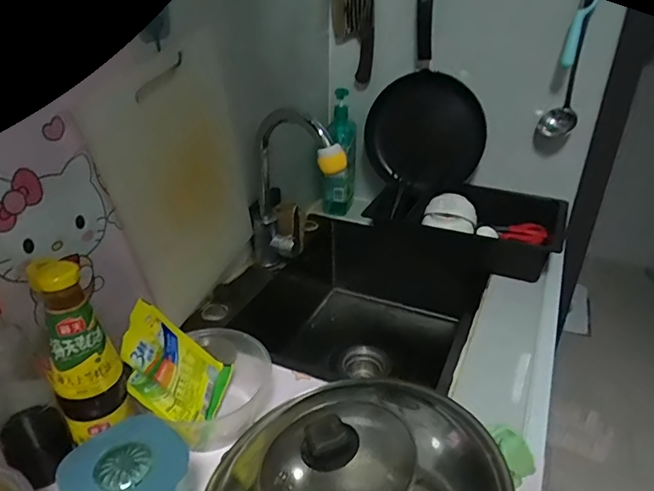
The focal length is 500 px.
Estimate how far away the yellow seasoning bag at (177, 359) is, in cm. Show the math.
Edges: (123, 335), (220, 408)
Real size ~ 15.0 cm
Size in pixels = sqrt((220 - 123)**2 + (408 - 335)**2) = 121 px
Distance from the camera = focal length * real size / size in pixels = 500 * 15.0 / 121 = 62.0 cm
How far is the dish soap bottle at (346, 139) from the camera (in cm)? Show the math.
Edges: (343, 87), (337, 216)
Real size ~ 28.1 cm
Size in pixels = sqrt((343 - 337)**2 + (216 - 87)**2) = 129 px
Distance from the camera = focal length * real size / size in pixels = 500 * 28.1 / 129 = 108.9 cm
